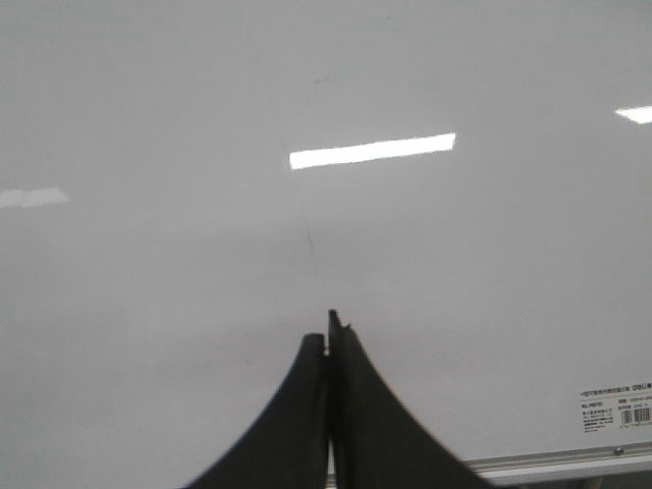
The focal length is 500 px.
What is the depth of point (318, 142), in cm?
30.5
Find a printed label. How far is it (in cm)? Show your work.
Position in the image: (613, 411)
Endpoints: (614, 388), (619, 428)
Span in pixels = √((619 - 614)² + (428 - 388)²) = 40 px
Physical span ≈ 2.6 cm
Distance = focal length × physical span / span in pixels = 500 × 2.6 / 40 = 32.5 cm
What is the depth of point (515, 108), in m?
0.299
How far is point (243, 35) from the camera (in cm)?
30.2
